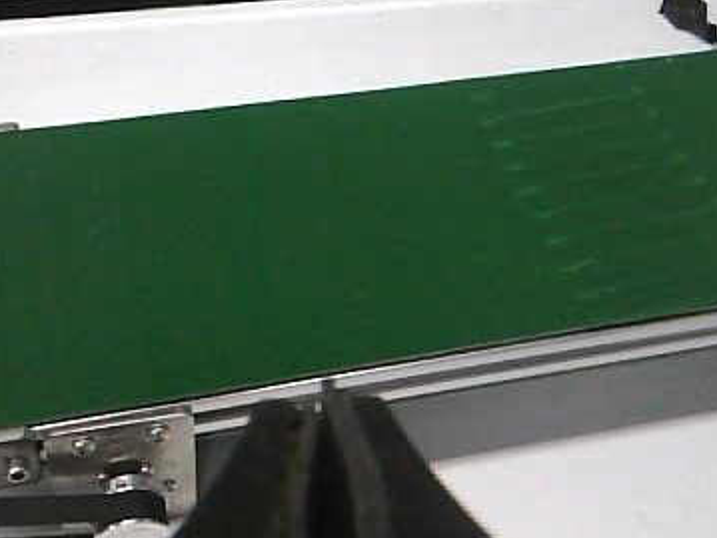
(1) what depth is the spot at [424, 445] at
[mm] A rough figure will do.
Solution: 389mm
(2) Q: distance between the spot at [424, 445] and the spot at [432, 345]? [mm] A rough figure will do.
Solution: 58mm
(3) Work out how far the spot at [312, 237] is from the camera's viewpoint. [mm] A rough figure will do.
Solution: 381mm
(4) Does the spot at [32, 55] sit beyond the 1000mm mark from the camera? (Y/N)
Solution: N
